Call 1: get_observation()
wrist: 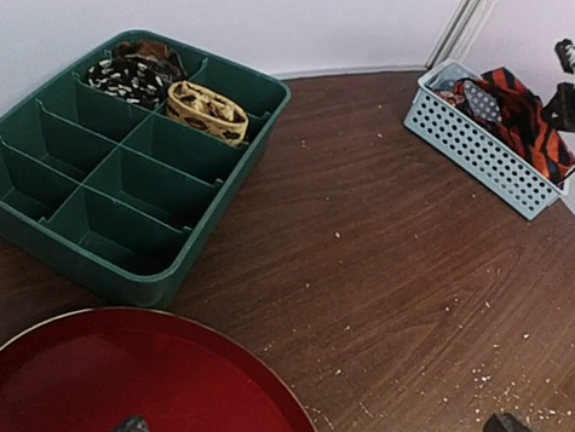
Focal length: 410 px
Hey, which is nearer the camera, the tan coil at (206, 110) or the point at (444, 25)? The tan coil at (206, 110)
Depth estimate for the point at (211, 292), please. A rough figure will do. 368 mm
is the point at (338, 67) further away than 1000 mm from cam Nope
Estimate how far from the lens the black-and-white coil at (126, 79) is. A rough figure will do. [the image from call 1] 432 mm
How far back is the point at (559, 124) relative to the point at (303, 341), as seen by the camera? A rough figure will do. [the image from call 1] 102 mm
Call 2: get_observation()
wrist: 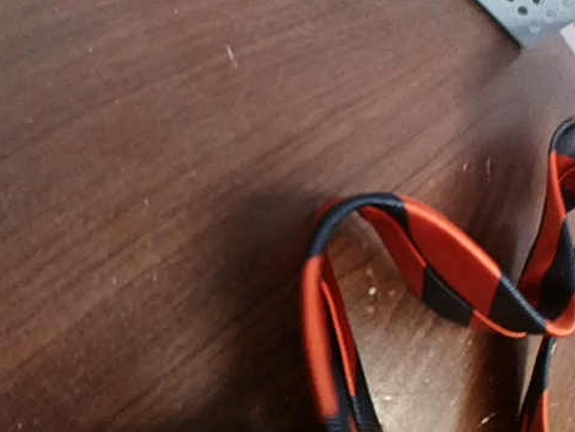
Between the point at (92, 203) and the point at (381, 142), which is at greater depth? The point at (381, 142)
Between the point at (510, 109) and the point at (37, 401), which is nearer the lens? The point at (37, 401)
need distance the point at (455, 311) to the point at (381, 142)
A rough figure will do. 69 mm
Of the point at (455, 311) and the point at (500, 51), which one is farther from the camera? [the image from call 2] The point at (500, 51)
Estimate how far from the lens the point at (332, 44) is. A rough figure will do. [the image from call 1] 678 mm
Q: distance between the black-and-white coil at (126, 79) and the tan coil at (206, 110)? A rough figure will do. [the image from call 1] 121 mm
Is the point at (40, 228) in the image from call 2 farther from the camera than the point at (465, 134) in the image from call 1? Nope
